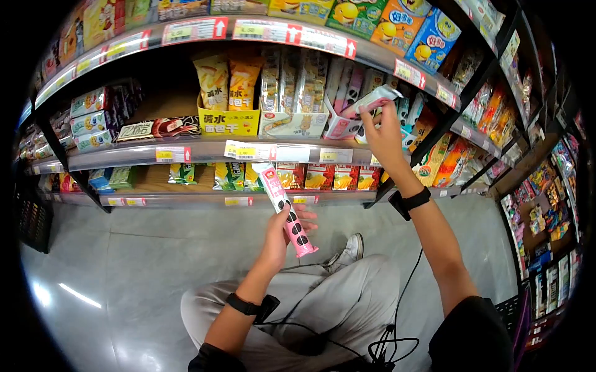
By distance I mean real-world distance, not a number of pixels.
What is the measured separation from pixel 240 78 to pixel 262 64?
67mm

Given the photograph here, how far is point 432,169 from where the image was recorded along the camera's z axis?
803mm

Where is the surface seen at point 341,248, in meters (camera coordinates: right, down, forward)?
(0.158, 0.237, 0.719)

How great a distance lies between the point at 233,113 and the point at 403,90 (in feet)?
1.621

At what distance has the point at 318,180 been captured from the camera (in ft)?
2.175

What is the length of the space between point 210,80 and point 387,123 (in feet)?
1.194

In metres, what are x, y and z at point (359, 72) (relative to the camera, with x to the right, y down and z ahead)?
(0.151, -0.303, 0.413)

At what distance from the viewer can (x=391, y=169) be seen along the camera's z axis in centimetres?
33.1

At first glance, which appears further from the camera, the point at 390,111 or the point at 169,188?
the point at 169,188

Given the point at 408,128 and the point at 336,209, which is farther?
the point at 336,209

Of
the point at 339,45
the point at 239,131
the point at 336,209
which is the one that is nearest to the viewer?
the point at 339,45

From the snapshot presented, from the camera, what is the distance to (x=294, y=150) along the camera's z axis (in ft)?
1.467

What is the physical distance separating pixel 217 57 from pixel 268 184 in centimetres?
29.6

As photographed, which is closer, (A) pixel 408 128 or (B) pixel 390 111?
(B) pixel 390 111

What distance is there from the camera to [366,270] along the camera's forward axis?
0.460 m

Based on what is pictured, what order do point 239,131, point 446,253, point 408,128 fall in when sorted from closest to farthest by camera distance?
1. point 446,253
2. point 239,131
3. point 408,128

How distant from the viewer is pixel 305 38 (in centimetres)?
21.5

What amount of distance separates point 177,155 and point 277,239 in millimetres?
295

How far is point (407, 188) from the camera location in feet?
1.081

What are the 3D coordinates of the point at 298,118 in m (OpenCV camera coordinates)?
(-0.006, -0.151, 0.393)

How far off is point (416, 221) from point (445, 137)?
0.689 m

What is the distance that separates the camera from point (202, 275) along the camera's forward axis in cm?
51.5

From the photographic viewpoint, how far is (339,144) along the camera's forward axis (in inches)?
19.44
